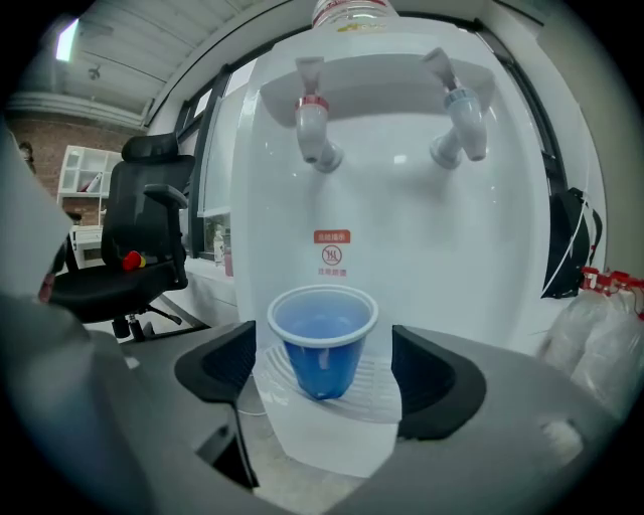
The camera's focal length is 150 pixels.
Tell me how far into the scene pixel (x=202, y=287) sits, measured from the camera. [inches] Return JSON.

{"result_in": 25.6}

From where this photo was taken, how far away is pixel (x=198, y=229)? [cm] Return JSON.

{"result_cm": 109.2}

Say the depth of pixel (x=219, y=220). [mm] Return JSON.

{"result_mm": 1065}

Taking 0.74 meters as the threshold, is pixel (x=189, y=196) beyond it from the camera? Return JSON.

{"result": true}

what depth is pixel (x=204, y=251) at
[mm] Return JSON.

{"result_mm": 1116}

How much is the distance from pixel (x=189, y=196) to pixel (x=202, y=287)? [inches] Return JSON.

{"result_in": 36.0}

